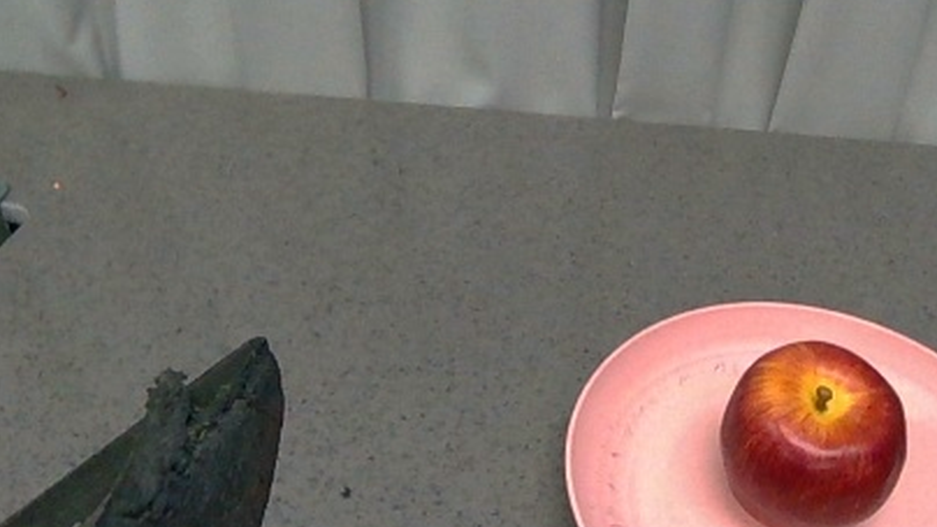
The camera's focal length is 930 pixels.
1. If this image were projected onto a see-through screen, is the apple on the left or right for viewers on the projector's side?
Right.
2. Does the apple fall inside the right half of the frame?
Yes.
